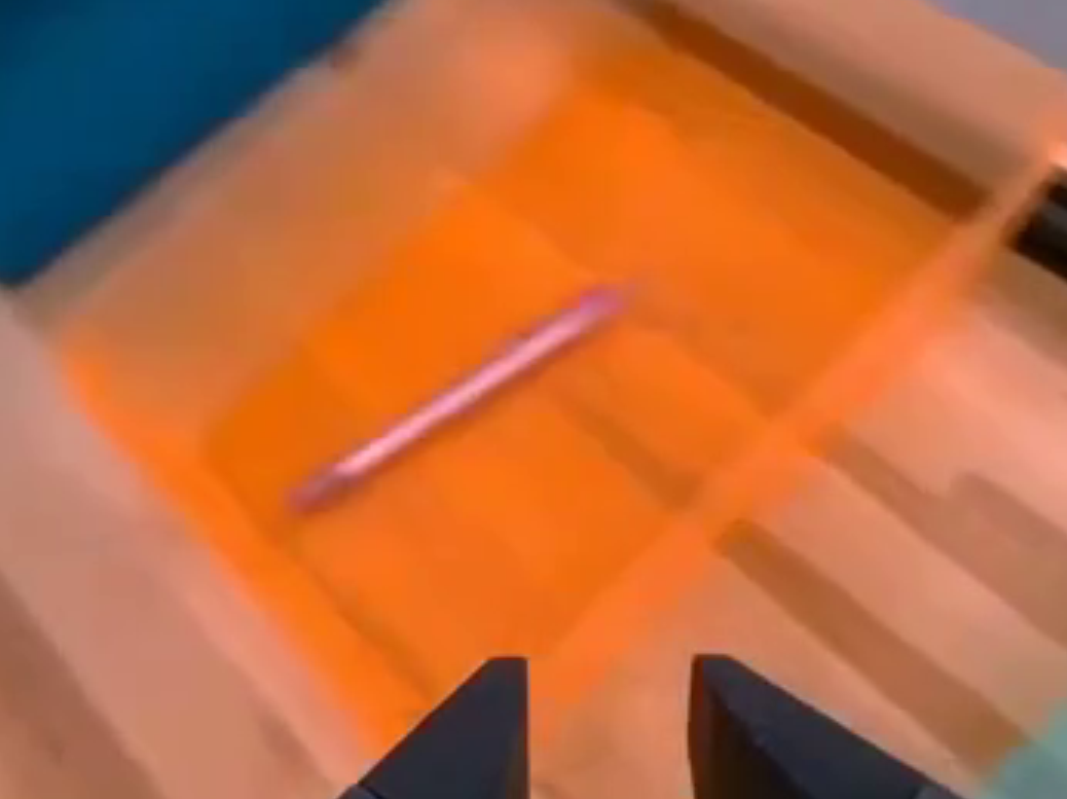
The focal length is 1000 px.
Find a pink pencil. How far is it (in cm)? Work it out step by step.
Location: (550, 337)
Edges: (292, 505), (622, 290)
Span in pixels = √((622 - 292)² + (505 - 290)²) = 394 px
Real span ≈ 13.6 cm
Distance = focal length × real span / span in pixels = 1000 × 13.6 / 394 = 34.5 cm
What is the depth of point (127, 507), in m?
0.356
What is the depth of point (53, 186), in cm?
38.5
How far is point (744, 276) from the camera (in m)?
0.341
